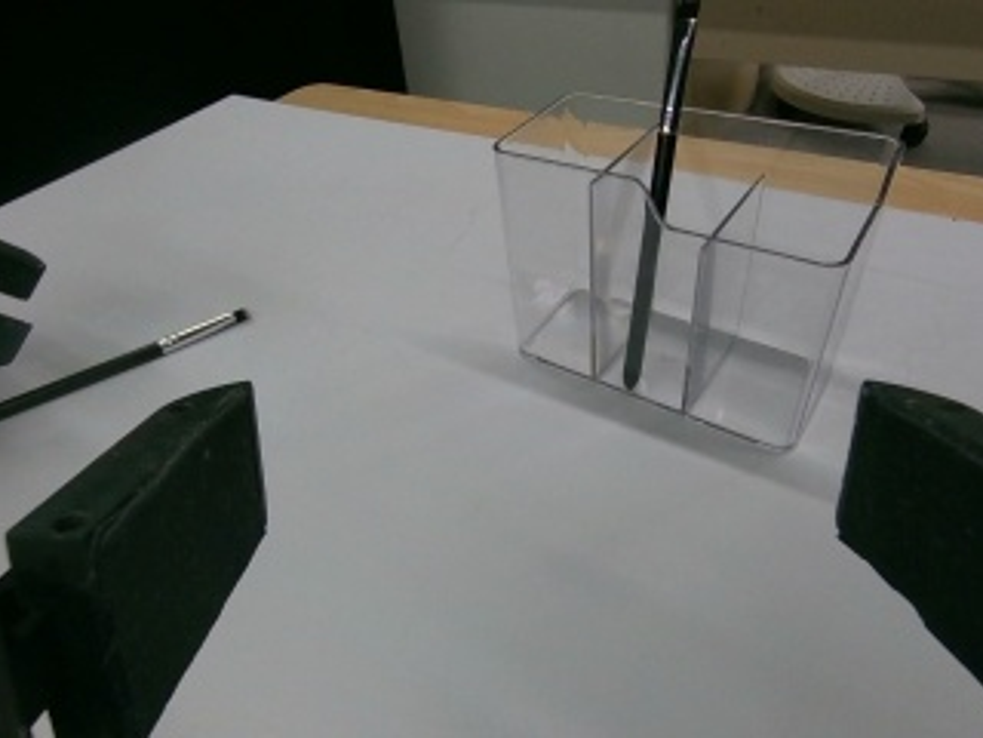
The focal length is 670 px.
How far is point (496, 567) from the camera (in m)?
0.231
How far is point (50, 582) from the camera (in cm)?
5.8
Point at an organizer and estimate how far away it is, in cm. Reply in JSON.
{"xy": [766, 222], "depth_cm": 26.0}
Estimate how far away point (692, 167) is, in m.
0.265
